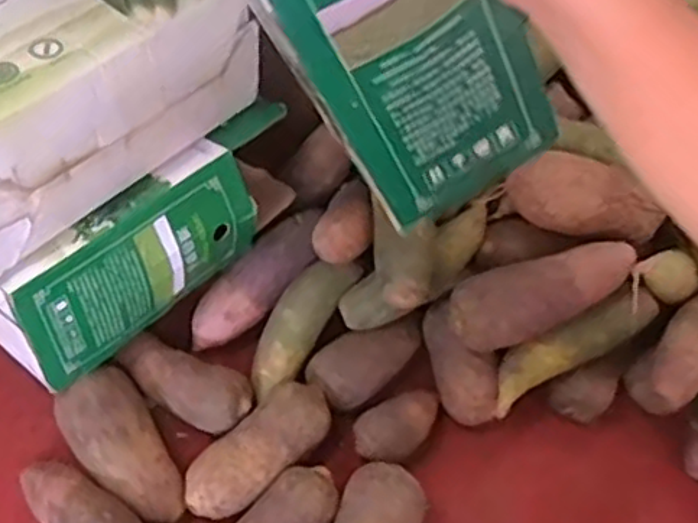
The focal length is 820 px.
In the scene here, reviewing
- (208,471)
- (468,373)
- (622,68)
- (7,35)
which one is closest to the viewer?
(622,68)

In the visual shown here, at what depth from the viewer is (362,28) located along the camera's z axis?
1.618 feet

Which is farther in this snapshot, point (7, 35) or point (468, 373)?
point (468, 373)

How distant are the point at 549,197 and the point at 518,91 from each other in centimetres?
27.1

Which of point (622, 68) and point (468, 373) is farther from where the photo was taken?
point (468, 373)

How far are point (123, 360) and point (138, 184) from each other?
0.629 ft

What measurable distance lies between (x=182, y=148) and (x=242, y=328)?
0.670ft

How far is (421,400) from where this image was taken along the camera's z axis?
0.837 m

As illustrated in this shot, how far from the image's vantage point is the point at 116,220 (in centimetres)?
72.9

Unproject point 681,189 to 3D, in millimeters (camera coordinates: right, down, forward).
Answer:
(146, -31, 379)

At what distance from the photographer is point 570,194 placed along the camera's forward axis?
0.810m

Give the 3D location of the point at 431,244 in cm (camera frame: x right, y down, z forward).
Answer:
(7.8, -1.6, 80.2)

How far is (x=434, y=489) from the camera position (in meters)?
0.818

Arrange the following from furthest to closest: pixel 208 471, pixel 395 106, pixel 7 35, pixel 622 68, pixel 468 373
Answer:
pixel 468 373 → pixel 208 471 → pixel 7 35 → pixel 395 106 → pixel 622 68

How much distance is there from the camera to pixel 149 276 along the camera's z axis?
76.9 centimetres

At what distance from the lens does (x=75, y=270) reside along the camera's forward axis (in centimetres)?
70.2

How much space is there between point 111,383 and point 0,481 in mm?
158

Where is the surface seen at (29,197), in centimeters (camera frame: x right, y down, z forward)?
(-26.0, -5.3, 64.2)

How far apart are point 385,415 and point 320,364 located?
0.083 meters

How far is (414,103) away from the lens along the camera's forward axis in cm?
54.1

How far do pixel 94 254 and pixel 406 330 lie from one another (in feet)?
1.101

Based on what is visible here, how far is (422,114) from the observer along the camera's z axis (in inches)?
21.63
